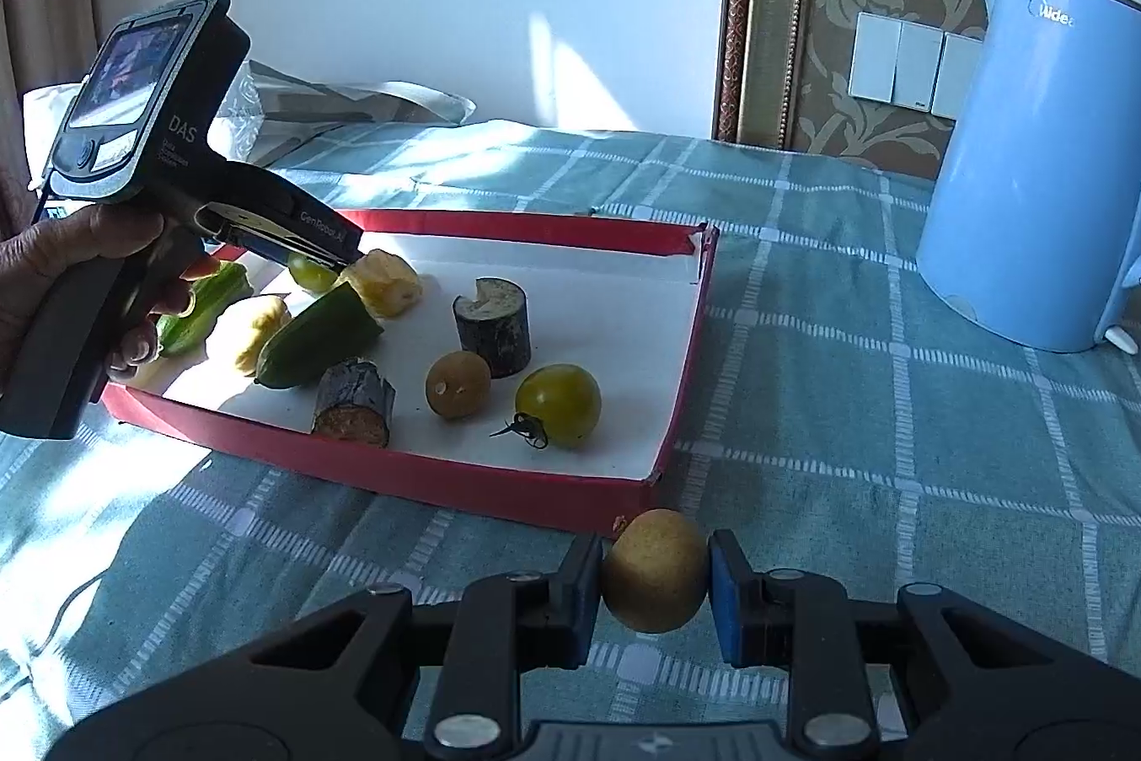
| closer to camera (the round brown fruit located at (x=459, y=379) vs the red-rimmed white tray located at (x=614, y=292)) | the round brown fruit |
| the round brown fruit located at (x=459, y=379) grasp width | 2.8cm |
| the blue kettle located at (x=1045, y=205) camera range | 30.3cm |
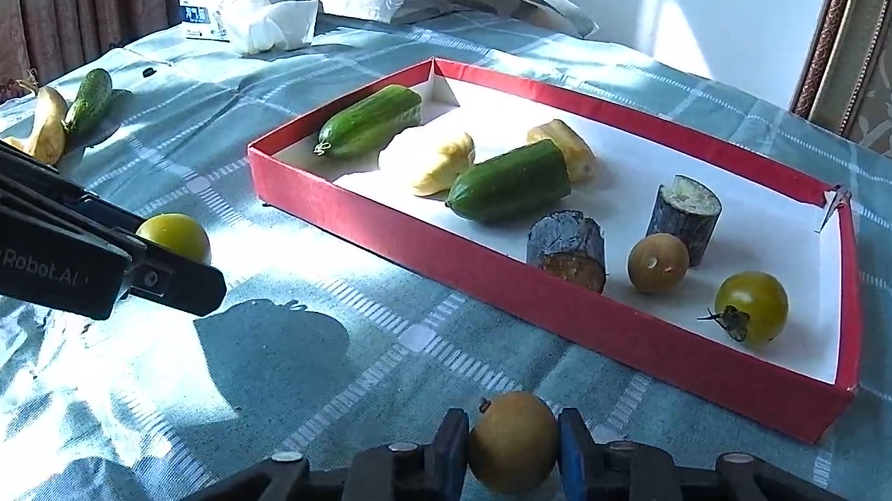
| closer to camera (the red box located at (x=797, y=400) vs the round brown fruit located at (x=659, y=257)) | the red box |
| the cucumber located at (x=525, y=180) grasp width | 3.2cm |
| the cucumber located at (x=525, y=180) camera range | 26.5cm |
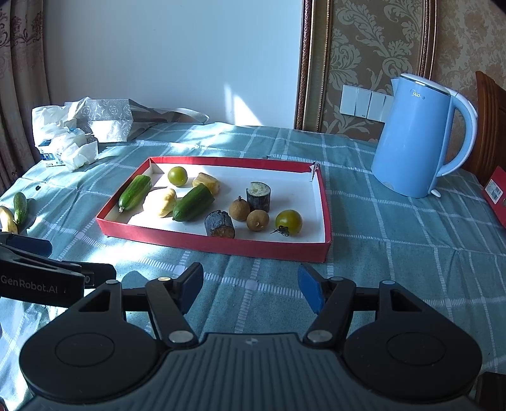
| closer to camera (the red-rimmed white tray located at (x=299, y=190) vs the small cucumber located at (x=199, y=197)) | the small cucumber |
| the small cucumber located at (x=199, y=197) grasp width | 3.2cm |
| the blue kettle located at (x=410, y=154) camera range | 36.8cm |
